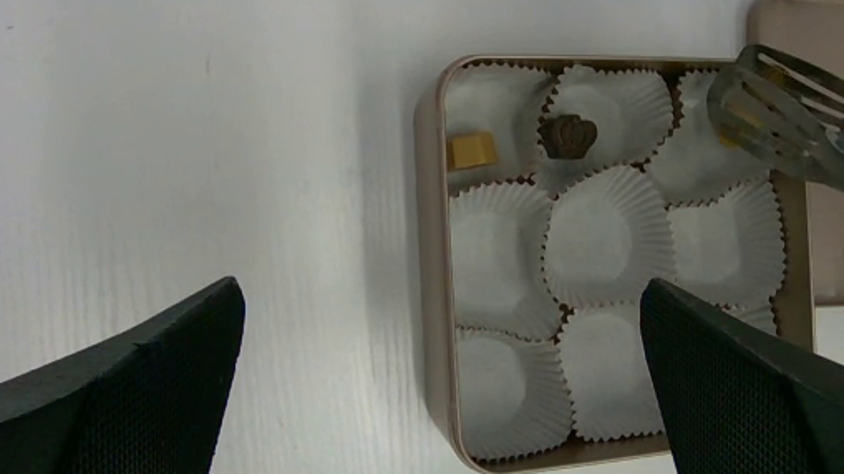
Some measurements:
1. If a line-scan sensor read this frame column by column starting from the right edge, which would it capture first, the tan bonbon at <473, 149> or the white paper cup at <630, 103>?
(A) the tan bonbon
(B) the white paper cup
B
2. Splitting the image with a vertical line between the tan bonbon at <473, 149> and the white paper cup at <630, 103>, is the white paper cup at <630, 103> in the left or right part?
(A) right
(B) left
A
